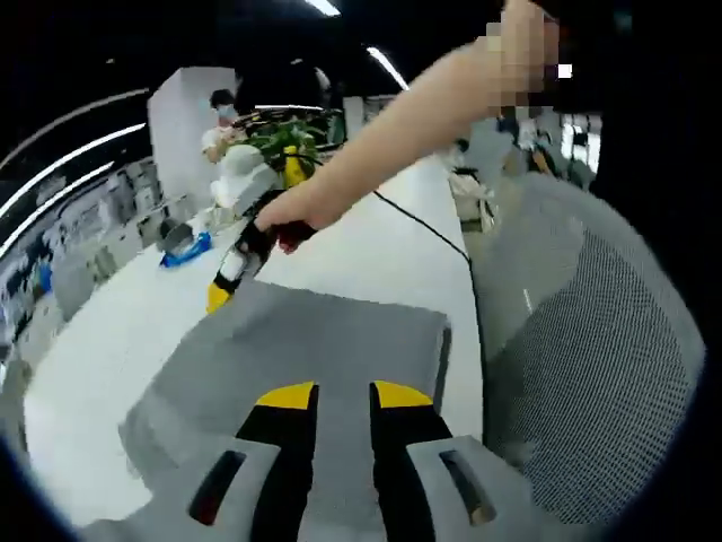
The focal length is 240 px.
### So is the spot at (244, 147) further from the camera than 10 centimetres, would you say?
Yes

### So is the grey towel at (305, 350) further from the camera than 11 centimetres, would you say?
Yes

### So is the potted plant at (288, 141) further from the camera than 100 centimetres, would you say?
No

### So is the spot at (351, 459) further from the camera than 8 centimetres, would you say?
Yes

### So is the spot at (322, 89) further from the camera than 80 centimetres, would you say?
Yes

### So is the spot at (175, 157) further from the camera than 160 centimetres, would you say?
Yes

